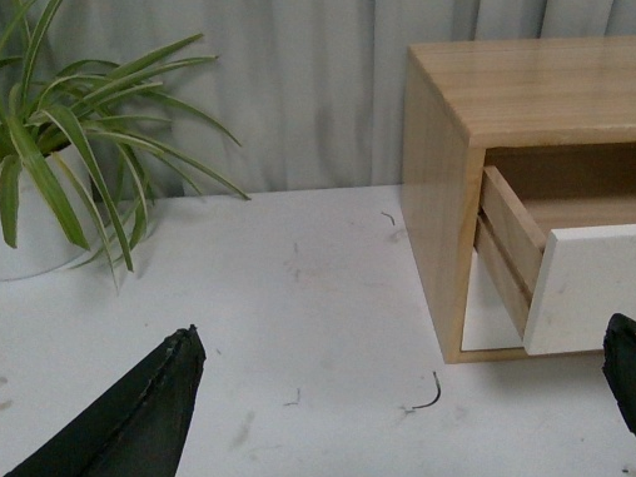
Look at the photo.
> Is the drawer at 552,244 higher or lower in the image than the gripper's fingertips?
higher
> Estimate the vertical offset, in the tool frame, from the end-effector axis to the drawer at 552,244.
2.4 inches down
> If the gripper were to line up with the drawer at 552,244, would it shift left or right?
right
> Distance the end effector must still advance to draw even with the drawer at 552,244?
4.8 inches
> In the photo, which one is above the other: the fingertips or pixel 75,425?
the fingertips
